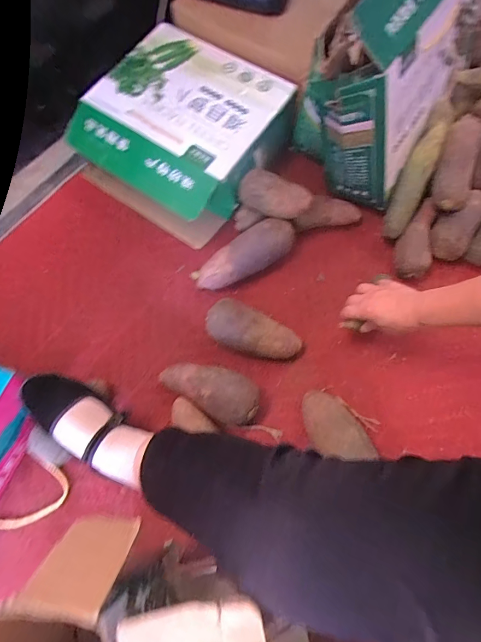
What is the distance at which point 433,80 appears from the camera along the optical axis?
0.647m

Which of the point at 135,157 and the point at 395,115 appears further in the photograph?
the point at 135,157

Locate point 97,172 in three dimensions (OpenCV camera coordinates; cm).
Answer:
(-31.6, -32.8, 81.1)

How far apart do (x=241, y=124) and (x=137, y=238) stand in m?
0.313

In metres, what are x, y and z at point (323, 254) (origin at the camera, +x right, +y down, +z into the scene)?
(0.169, -0.136, 0.745)

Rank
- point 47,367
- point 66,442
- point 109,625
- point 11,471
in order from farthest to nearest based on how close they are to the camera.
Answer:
point 47,367 → point 11,471 → point 66,442 → point 109,625

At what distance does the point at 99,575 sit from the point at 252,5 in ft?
3.596

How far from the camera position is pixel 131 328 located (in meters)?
0.712

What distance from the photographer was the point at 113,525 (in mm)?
325

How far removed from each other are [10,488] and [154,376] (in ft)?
0.955

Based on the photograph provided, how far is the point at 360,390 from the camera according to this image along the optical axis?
66.0 centimetres

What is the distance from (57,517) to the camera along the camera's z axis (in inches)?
23.02

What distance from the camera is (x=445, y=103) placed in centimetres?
68.8

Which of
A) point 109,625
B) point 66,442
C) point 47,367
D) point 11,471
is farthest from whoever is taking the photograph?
point 47,367

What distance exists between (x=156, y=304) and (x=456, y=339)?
1.881 feet

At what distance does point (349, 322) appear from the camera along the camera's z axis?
0.609 meters

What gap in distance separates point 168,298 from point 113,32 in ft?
2.251

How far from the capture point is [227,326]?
626mm

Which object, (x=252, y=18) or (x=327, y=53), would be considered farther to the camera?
(x=252, y=18)

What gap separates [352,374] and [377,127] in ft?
1.390

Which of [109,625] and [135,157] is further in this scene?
[135,157]

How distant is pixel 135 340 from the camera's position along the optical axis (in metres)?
0.701

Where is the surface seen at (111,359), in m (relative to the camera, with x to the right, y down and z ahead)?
(-0.241, 0.072, 0.683)
